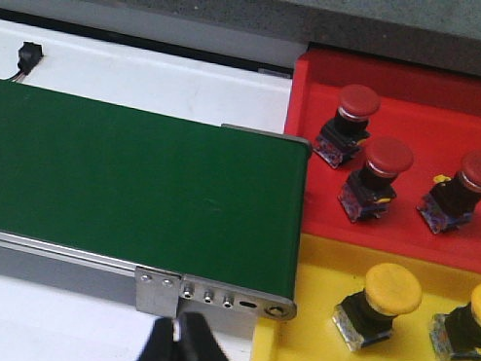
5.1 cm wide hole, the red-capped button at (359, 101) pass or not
Yes.

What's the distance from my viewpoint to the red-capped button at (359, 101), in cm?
That's 42.6 cm.

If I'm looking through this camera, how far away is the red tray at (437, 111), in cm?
It's 53.5 cm away.

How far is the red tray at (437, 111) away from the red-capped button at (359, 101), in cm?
About 16.8 cm.

